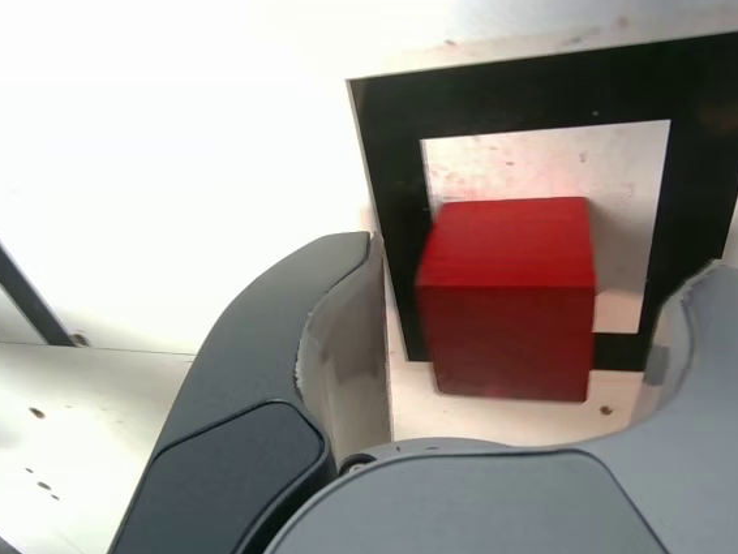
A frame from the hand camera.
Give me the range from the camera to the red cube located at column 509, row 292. 4.5 inches
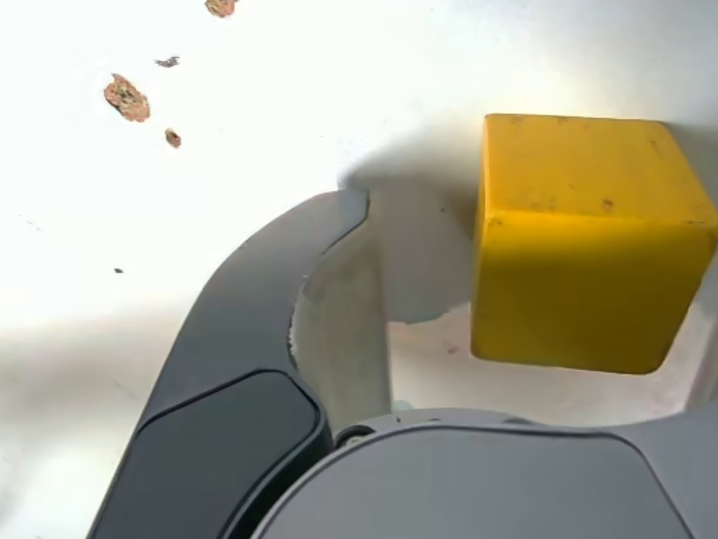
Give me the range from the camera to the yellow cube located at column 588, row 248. 3.6 inches
